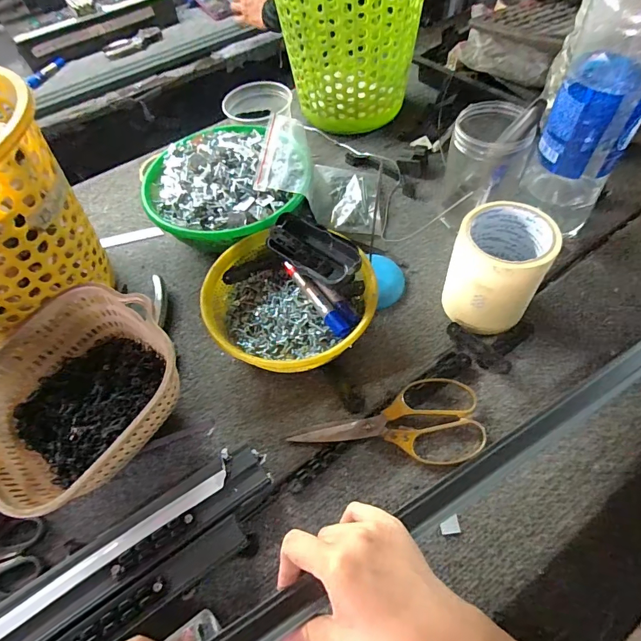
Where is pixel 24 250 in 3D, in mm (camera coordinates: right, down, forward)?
(-281, -66, 384)

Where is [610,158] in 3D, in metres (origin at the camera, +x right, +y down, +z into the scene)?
(0.297, -0.166, 0.416)

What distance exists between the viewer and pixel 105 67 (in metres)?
1.14

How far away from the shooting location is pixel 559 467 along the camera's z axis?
39.7 centimetres

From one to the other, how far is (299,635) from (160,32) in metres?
1.44

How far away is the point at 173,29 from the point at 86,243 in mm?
1067

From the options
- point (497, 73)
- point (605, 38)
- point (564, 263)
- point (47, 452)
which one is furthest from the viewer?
point (497, 73)

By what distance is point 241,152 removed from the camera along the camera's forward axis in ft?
1.77

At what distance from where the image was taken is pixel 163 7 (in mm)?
1162

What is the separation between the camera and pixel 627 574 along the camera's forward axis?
0.35 meters

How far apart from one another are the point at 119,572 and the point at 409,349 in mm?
352

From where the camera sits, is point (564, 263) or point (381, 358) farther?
point (564, 263)

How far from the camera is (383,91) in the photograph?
2.066ft

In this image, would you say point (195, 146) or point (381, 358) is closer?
point (381, 358)

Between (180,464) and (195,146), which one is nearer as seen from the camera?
(180,464)

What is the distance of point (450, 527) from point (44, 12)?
1.55 metres

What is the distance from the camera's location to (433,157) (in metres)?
0.64

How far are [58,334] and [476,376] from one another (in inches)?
18.27

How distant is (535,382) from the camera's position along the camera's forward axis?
445 millimetres

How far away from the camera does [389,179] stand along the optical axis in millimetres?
622

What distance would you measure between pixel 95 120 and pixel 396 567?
1187mm

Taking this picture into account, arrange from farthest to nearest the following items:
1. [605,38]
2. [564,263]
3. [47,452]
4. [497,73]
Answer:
[497,73] → [564,263] → [47,452] → [605,38]

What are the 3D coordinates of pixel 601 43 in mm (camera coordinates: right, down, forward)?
(243, -240, 350)
